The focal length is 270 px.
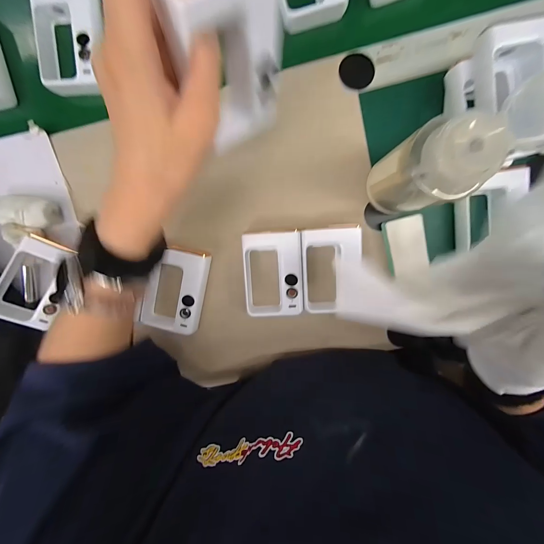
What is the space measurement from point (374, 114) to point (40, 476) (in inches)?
16.88

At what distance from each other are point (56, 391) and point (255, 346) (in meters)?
0.205

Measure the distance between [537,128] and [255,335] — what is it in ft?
1.129

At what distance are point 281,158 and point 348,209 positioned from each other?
0.096 metres

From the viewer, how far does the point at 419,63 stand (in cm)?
28.9

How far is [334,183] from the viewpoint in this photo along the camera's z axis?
313mm

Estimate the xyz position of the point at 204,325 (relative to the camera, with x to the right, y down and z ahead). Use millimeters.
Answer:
(-84, 67, 341)

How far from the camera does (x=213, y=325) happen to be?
34.5cm

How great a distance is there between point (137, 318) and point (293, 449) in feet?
0.719

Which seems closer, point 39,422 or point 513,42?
point 39,422

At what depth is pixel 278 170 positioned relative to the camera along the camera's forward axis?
0.997 ft

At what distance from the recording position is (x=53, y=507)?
0.560ft

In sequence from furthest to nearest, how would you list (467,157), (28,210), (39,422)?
(28,210) > (39,422) > (467,157)

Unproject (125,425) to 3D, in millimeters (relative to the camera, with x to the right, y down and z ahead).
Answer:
(-110, 115, 205)

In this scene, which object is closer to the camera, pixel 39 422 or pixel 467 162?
pixel 467 162

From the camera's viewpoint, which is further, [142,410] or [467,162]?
[142,410]

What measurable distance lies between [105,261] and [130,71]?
11.1 centimetres

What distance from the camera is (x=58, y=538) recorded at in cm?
16.1

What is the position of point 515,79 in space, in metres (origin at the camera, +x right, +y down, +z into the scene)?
(0.213, -0.168, 0.239)

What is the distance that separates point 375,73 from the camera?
0.971 feet

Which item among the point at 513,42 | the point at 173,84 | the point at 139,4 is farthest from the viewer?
the point at 513,42

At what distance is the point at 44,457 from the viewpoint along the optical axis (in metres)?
0.189

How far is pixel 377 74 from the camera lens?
0.296m
